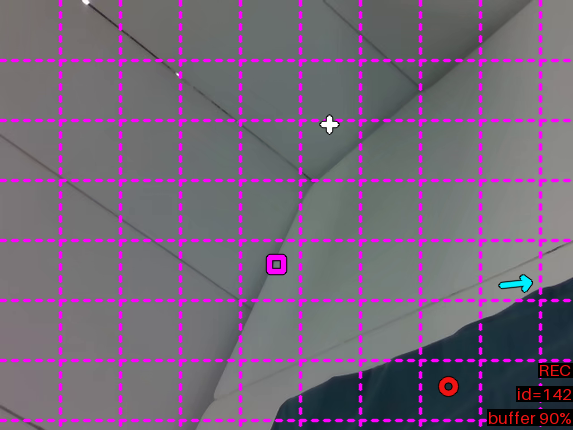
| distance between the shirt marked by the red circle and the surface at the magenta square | 28.3 inches |
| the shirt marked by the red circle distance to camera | 18.4 inches |
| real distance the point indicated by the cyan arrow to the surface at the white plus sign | 29.5 inches |
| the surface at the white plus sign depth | 45.5 inches |
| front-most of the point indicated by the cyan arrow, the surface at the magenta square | The point indicated by the cyan arrow |
